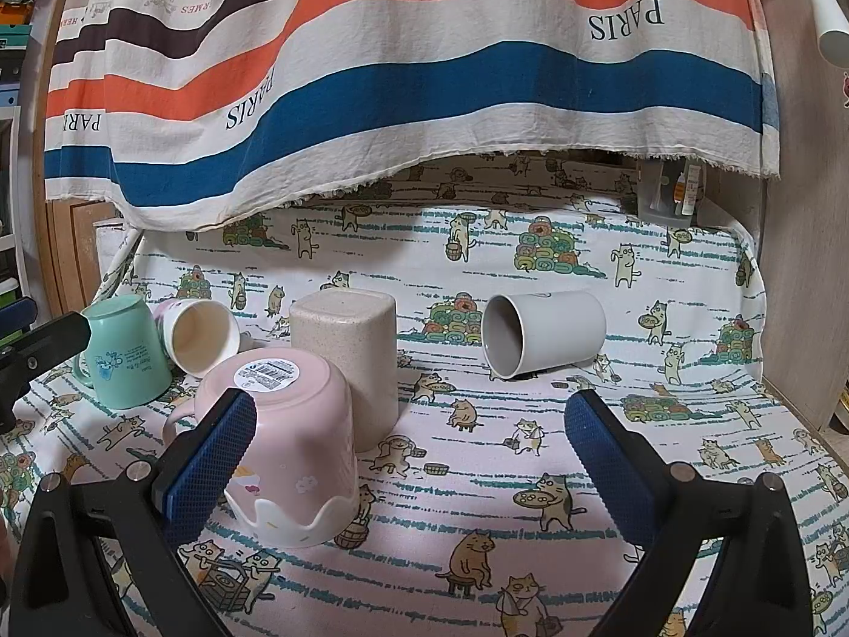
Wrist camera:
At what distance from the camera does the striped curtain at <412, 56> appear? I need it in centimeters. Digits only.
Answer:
33.5
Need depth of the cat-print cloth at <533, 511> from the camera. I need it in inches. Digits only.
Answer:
7.4
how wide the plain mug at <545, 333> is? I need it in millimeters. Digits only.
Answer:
72
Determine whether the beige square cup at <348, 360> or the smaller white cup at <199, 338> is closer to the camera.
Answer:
beige square cup
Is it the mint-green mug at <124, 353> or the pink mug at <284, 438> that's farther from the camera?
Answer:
mint-green mug
